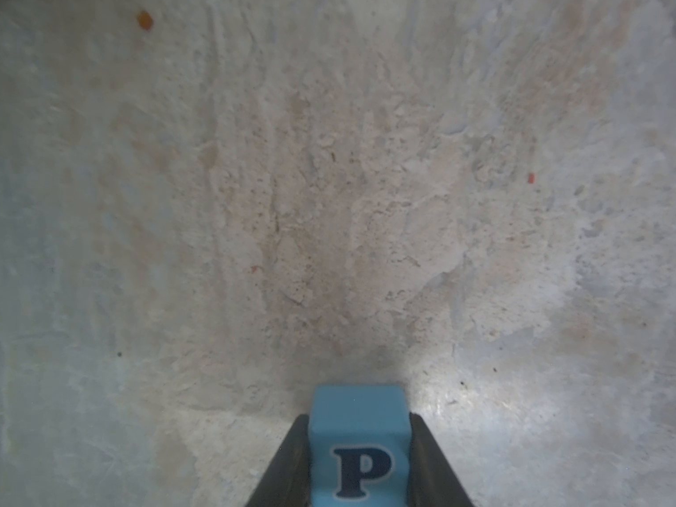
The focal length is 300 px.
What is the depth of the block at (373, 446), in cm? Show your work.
Physical size: about 2.6 cm
Edge pixels: (310, 446), (409, 446)
Size in pixels = 409 - 310 = 99 px
Depth = focal length * physical size / size in pixels = 300 * 2.6 / 99 = 7.9 cm
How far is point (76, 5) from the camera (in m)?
0.071
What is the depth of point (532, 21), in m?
0.073
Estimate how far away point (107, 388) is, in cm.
9.6
